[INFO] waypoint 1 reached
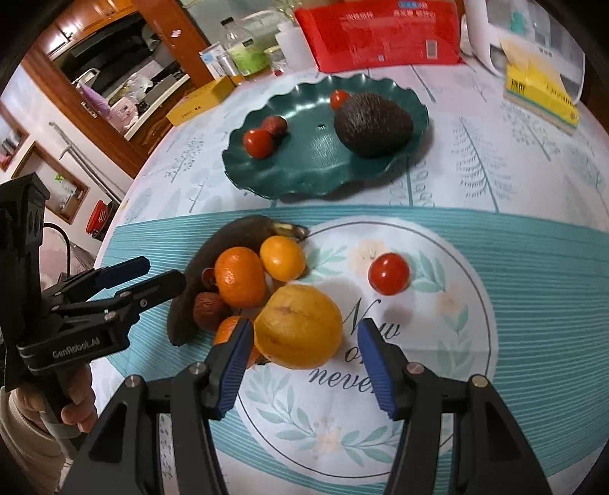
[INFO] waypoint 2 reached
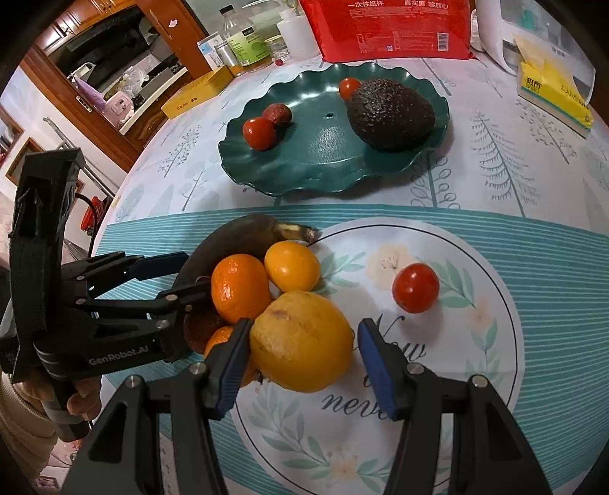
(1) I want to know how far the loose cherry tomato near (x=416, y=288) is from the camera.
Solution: Roughly 11.2 cm.
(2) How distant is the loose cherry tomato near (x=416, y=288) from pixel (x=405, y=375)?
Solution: 5.3 cm or so.
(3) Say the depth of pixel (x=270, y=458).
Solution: Roughly 11.4 cm.
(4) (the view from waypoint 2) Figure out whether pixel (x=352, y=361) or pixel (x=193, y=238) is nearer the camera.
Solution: It's pixel (x=352, y=361).
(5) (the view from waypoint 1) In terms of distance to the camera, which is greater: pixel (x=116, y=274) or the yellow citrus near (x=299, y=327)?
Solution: Pixel (x=116, y=274), I'd say.
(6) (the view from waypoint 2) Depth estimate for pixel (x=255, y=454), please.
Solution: It's about 11.8 cm away.
